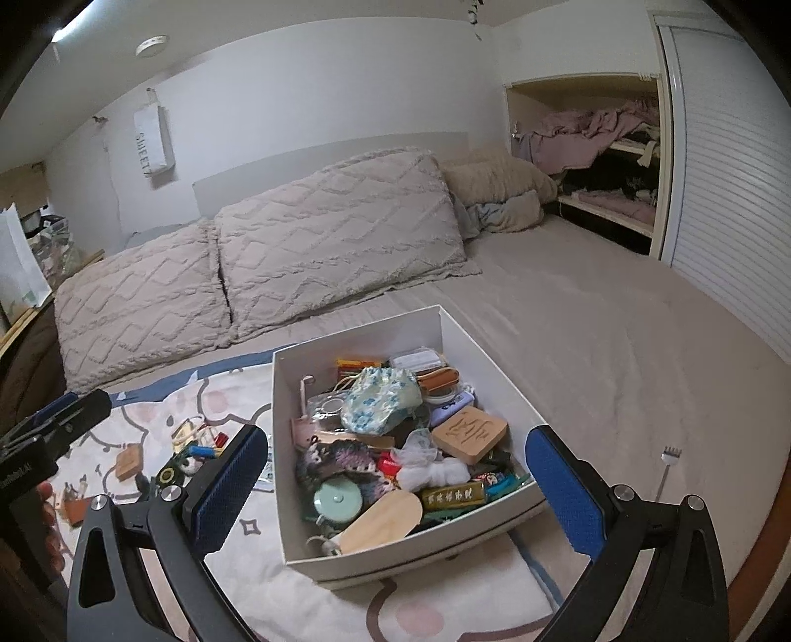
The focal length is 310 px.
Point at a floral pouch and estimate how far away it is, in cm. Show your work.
Position in the image: (380, 397)
Edge pixels: (343, 397), (420, 404)
Size in pixels = √((420 - 343)² + (404 - 397)²) = 77 px
Actual size ≈ 9.2 cm
Distance from the camera = focal length × actual size / size in pixels = 310 × 9.2 / 77 = 37.0 cm
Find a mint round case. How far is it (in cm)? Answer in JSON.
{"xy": [336, 499], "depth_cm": 27.2}
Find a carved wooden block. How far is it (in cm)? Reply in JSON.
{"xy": [470, 429], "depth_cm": 33.3}
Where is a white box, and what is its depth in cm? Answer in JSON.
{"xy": [356, 345], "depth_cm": 45.7}
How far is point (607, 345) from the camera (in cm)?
48.4
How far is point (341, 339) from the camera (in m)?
0.443
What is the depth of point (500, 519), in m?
0.237
